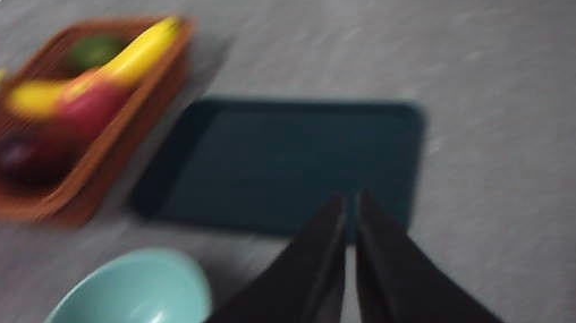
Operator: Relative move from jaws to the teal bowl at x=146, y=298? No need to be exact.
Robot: Left 15 centimeters, down 22 centimeters and forward 20 centimeters.
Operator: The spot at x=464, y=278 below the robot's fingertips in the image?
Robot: Yes.
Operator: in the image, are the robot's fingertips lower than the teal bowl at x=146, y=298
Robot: No.
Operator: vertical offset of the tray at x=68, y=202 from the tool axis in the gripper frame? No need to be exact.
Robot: Down 18 centimeters.
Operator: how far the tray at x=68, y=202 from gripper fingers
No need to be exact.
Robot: Around 40 centimeters.
